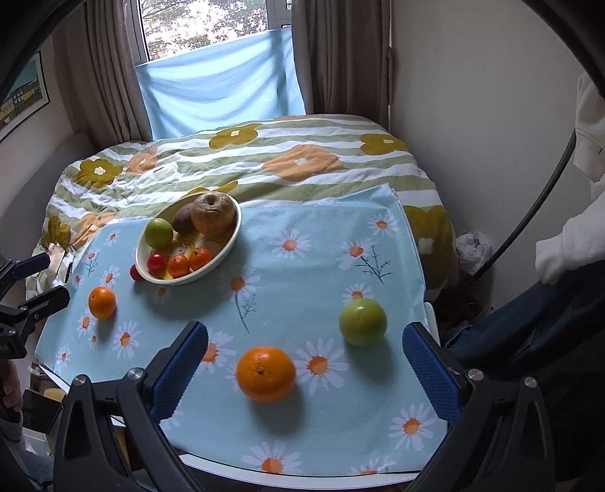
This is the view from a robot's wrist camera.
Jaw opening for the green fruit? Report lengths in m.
0.051 metres.
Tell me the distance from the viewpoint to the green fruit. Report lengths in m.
0.220 metres.
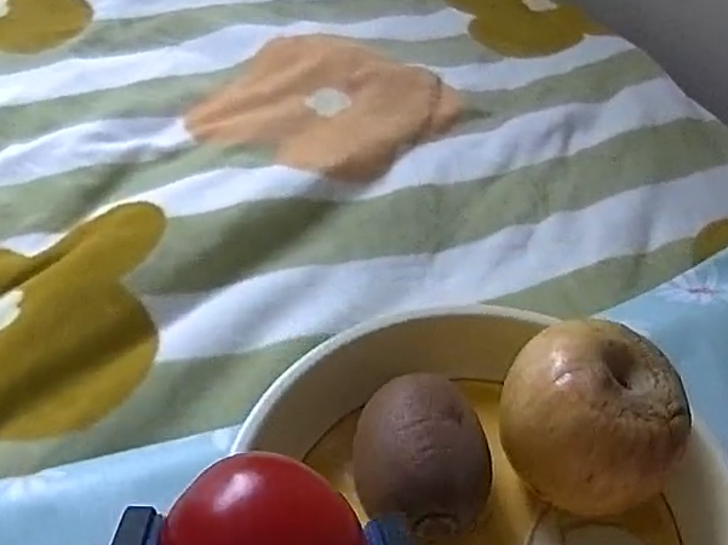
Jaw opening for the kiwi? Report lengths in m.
0.049 metres.
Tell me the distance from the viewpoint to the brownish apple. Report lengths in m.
0.226 metres.
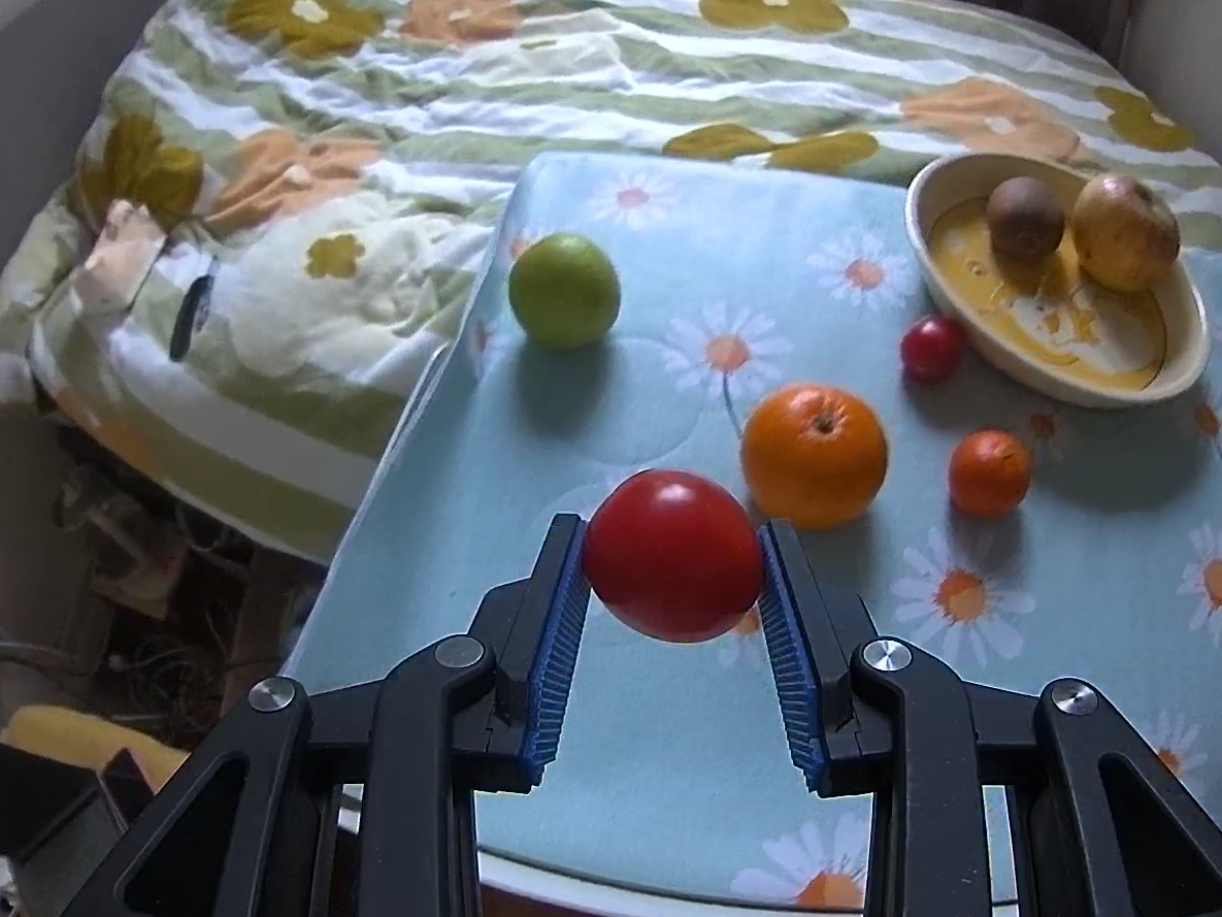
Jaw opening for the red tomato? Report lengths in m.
0.031 metres.
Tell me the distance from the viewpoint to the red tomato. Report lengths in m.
0.099 metres.
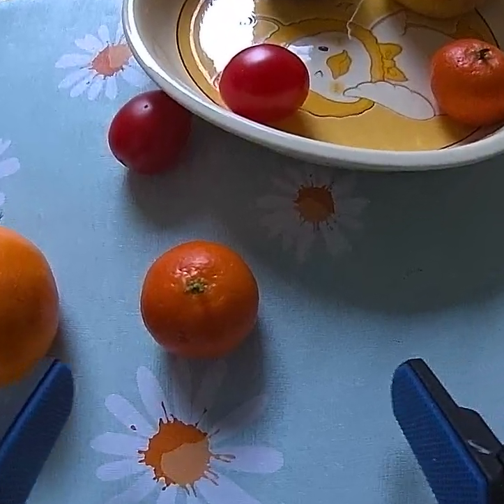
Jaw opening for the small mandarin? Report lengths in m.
0.035 metres.
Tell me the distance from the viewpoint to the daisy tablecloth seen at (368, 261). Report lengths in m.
0.148 metres.
